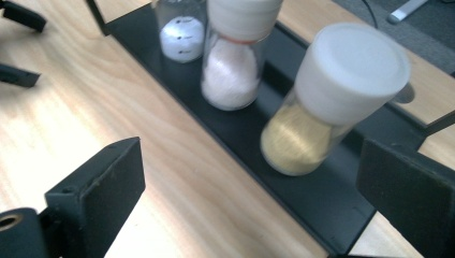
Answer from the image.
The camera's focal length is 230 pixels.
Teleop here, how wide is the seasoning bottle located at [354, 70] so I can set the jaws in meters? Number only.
0.058
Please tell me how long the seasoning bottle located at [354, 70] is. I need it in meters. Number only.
0.147
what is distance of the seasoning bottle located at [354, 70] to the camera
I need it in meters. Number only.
0.141
